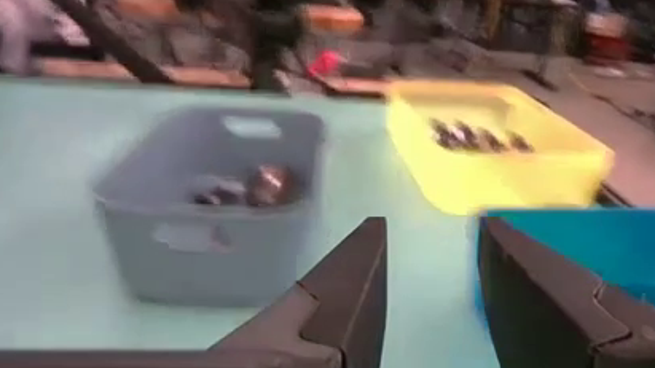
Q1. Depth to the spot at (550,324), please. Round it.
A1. 3 inches.

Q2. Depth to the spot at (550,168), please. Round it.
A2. 19 inches.

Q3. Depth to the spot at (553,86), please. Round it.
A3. 153 inches.

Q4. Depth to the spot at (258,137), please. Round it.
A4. 20 inches.

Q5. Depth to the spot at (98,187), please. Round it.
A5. 14 inches.

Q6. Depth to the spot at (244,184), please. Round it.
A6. 19 inches.

